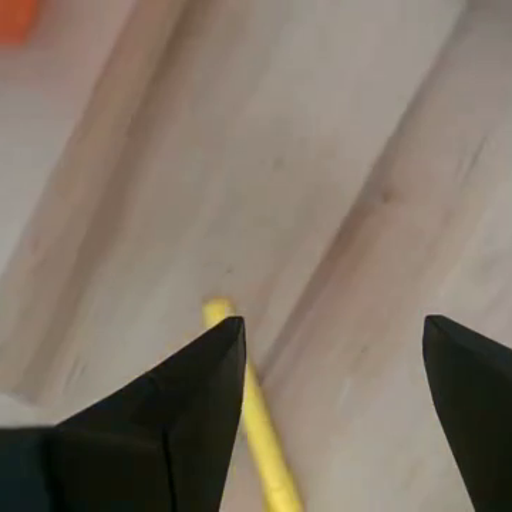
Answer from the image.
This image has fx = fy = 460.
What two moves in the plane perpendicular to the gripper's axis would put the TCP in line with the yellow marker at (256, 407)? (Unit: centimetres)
2.5 cm to the left, 5.3 cm down

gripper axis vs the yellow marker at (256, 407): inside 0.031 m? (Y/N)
N

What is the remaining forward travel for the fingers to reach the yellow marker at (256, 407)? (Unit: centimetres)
Approx. 4.4 cm

